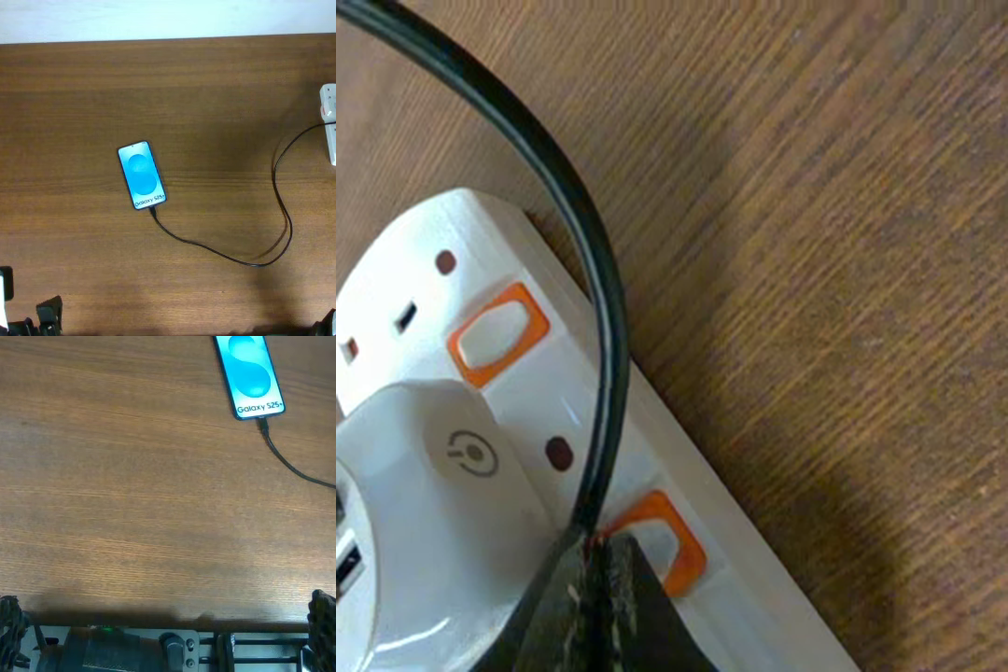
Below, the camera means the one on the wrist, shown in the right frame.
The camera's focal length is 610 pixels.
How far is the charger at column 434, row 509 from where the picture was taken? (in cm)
about 8.7 centimeters
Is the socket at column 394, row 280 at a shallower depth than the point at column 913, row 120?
no
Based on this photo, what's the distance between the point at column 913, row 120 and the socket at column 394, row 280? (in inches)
about 4.7 inches
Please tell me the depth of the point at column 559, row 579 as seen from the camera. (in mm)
about 72 millimeters
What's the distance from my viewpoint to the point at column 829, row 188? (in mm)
about 120 millimeters
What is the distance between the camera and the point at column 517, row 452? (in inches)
about 4.5 inches
